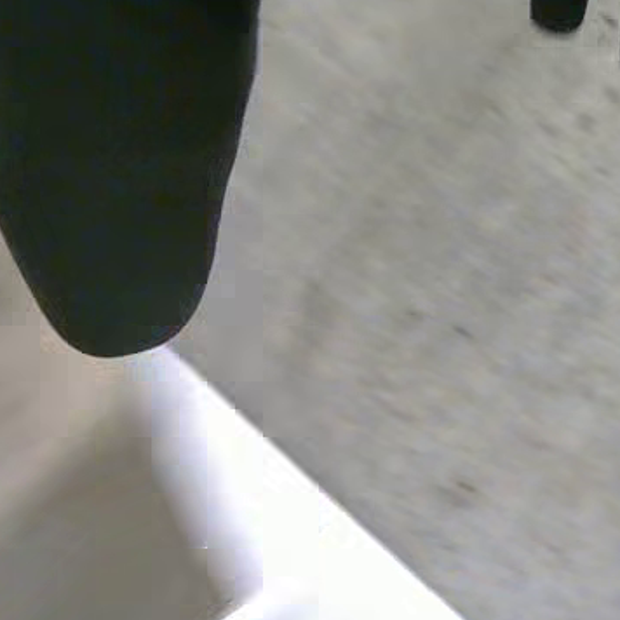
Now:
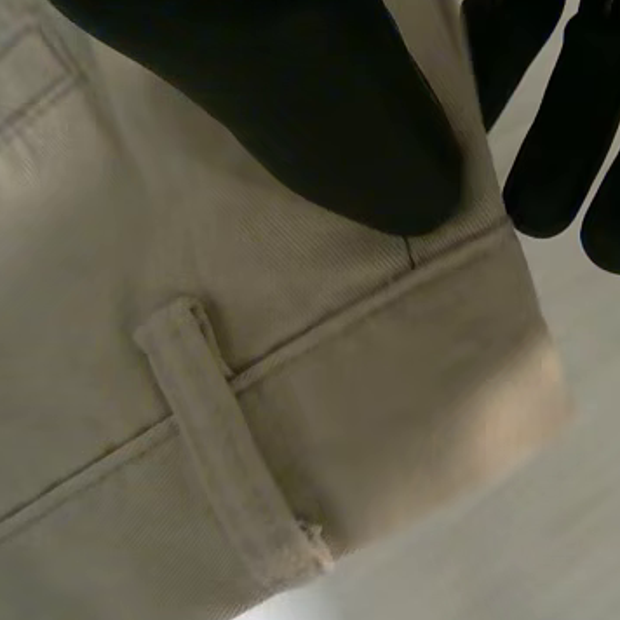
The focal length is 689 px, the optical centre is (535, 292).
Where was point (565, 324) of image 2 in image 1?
out of view
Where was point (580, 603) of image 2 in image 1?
out of view
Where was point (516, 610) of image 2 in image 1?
out of view
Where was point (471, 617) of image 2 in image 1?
out of view
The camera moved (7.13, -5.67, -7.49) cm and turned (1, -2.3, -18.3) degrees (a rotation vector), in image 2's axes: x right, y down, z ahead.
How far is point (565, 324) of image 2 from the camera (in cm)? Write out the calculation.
Same point in image 1: out of view, so can't triangulate
Estimated depth ≈ 51.6 cm
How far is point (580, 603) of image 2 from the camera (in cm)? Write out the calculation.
Same point in image 1: out of view, so can't triangulate
Estimated depth ≈ 56.1 cm
